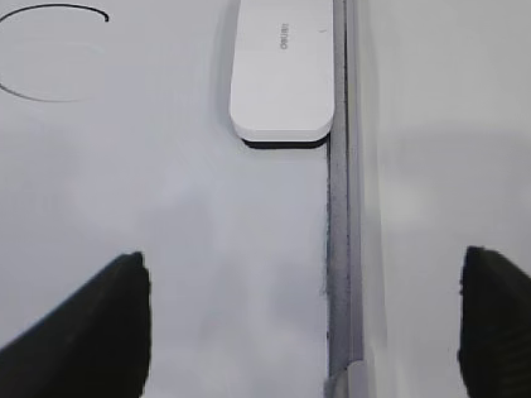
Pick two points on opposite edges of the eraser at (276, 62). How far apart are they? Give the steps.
Actual span ≈ 6.1 cm
Edges: (232, 62), (333, 62)
Apparent span = 333 − 232 = 101 px
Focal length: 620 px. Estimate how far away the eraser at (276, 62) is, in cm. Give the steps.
Distance = focal length × actual span / apparent span = 620 × 6.1 / 101 = 37.4 cm
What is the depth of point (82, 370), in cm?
8.8
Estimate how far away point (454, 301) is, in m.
0.325
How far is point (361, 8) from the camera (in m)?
0.458
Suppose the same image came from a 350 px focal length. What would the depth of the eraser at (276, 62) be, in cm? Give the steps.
Distance = focal length × actual span / apparent span = 350 × 6.1 / 101 = 21.1 cm
